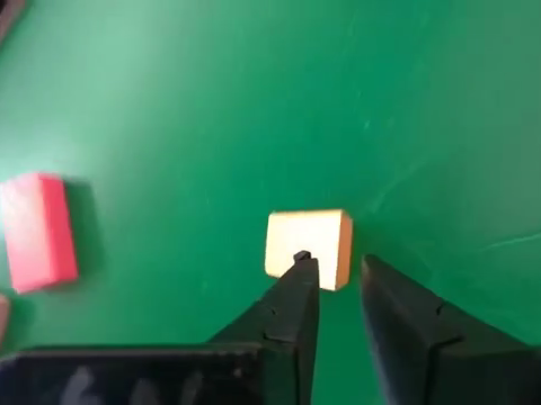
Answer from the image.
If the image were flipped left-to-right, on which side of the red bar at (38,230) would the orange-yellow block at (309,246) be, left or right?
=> Left.
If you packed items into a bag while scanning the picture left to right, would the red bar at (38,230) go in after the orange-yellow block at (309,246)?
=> No.
